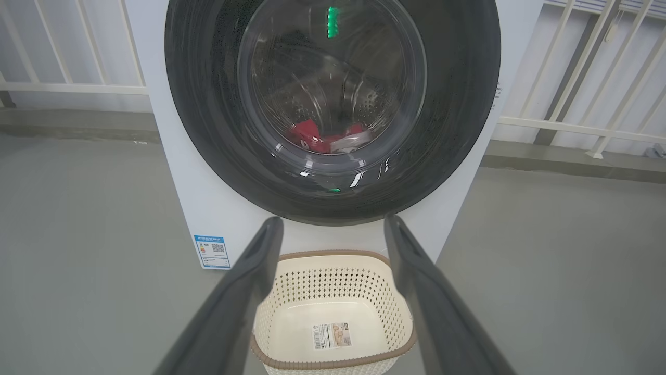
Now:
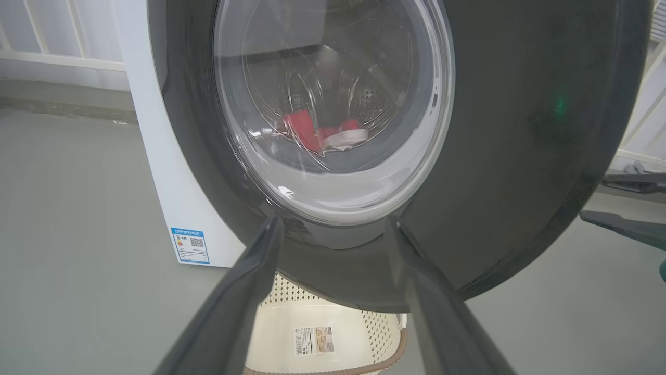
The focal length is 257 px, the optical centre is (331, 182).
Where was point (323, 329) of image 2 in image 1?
[340, 325]
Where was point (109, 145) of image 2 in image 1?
[132, 164]
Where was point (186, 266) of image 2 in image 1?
[208, 272]
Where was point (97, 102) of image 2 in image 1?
[119, 125]
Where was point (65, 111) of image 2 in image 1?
[90, 135]
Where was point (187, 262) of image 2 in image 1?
[210, 267]
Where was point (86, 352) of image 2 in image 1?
[121, 354]
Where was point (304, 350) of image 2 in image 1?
[322, 345]
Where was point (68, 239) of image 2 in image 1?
[100, 252]
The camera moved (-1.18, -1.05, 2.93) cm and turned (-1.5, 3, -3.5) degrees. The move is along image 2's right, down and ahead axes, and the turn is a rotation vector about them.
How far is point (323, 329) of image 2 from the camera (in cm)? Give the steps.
Same point in image 1: (340, 325)
Lens distortion: small
Corrected for the turn = (340, 325) rotated by (1.5, -3, 3.5) degrees = (318, 316)
Parallax in y = 316 - 329 = -13 px
Pixels from centre = 316 - 182 = 134 px
Depth = (focal length * move down - pixels from centre * move ahead) / parallax = (257 * (-1.05) - 134 * 2.93) / (-13) = (-269.85 - 392.62) / (-13) = -662.47 / (-13) = 51.0 cm
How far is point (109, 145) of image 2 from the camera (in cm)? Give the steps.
Same point in image 1: (132, 164)
Lens distortion: small
Corrected for the turn = (132, 164) rotated by (1.5, -3, 3.5) degrees = (111, 143)
Parallax in x = 111 - 109 = 2 px, too small to triangulate
Depth ~ 98.6 cm
